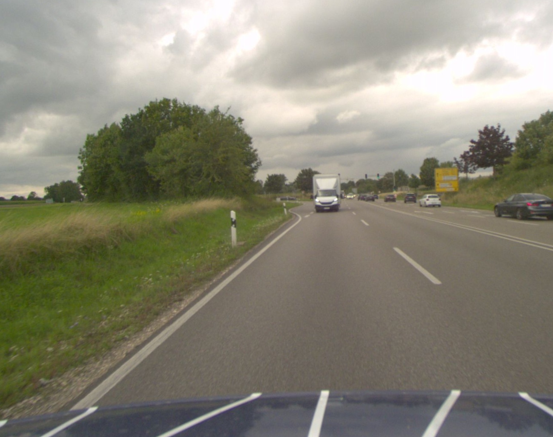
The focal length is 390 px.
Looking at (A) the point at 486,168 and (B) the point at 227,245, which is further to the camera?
(A) the point at 486,168

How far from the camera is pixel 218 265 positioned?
9.17 meters

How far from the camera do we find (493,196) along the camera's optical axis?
3930 cm

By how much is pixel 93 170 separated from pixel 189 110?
26.0 metres

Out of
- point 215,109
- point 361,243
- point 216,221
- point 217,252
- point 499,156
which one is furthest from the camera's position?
point 499,156

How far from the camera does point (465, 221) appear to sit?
19.8m

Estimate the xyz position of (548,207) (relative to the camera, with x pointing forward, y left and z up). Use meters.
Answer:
(17.22, -13.27, 0.52)

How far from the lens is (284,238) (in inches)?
562

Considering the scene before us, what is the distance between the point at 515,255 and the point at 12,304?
10407 mm

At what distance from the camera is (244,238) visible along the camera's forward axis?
15565 mm

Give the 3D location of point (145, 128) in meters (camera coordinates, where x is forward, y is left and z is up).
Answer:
(40.37, 12.83, 9.08)

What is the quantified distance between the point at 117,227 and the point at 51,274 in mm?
3376

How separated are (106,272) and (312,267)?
15.1 feet

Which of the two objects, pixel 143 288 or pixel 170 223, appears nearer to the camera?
pixel 143 288

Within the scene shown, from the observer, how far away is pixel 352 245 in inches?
458

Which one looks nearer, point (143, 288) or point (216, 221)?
point (143, 288)

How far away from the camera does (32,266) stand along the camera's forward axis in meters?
8.22

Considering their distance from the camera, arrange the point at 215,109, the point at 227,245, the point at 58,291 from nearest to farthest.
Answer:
the point at 58,291 < the point at 227,245 < the point at 215,109

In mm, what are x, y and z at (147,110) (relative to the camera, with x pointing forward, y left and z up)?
(41261, 12926, 11198)

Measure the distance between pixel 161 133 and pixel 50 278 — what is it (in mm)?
33174

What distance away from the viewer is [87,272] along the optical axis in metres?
8.98

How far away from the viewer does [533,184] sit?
110 feet

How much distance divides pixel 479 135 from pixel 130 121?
41.4 metres
